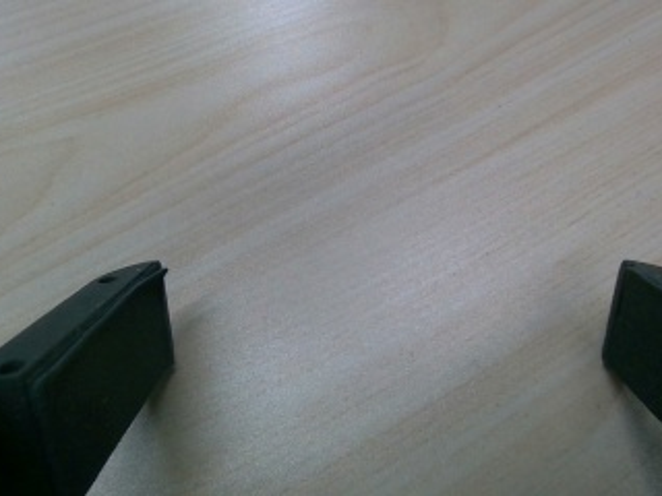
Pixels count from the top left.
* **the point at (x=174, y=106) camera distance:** 15.3 cm
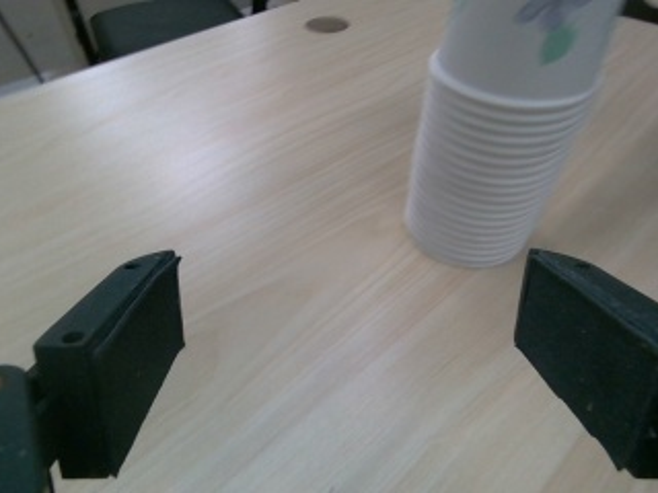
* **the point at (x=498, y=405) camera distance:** 20.2 cm
